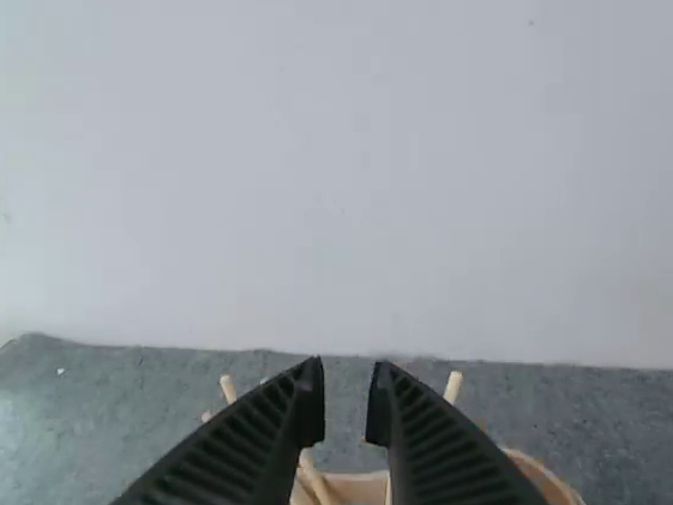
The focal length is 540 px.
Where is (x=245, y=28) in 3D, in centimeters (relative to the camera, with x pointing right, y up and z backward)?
(-6.2, 15.4, -38.0)

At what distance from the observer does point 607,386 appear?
0.447 metres

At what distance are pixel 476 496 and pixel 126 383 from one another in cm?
60.0

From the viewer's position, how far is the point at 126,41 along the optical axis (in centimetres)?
41.5

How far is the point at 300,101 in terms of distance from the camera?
0.400 meters

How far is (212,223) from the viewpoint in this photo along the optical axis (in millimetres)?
506

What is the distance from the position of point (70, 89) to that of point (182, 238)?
0.510 feet

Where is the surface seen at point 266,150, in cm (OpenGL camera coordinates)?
(-5.5, 8.1, -43.7)

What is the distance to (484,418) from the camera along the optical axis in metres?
0.451

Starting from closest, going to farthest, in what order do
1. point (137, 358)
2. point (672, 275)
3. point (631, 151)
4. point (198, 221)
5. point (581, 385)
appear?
point (631, 151) < point (672, 275) < point (581, 385) < point (198, 221) < point (137, 358)

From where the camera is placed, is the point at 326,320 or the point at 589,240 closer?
the point at 589,240

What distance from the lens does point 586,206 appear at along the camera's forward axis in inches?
14.95

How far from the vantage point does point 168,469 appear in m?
0.088

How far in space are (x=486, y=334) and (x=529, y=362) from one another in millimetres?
50

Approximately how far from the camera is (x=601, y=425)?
419 millimetres

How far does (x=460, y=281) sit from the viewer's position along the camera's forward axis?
458mm

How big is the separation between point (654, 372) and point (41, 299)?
25.92 inches

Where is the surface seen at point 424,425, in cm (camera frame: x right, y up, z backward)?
(1.6, -3.2, -9.8)

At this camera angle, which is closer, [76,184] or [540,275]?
[540,275]

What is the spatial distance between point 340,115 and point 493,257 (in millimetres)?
166

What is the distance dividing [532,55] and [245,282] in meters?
0.336

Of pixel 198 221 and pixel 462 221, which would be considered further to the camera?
pixel 198 221

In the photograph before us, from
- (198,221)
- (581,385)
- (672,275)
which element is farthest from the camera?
(198,221)
